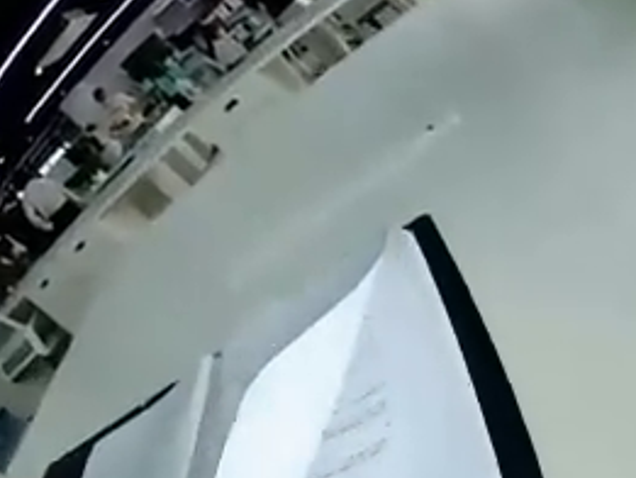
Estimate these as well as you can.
Q1. How much larger is the depth of the spot at pixel column 483, row 164 than that of the page at column 378, row 467?
A1. 15.4 cm

Q2. How much larger is the depth of the spot at pixel column 425, row 42 than that of the spot at pixel column 491, row 462?
A2. 53.3 cm

Q3. How much larger is the depth of the spot at pixel column 410, row 279 than that of the spot at pixel column 615, row 386?
A3. 13.8 cm

Q4. How much larger is the depth of the spot at pixel column 405, row 262 than that of the spot at pixel column 442, row 442?
A4. 13.0 cm

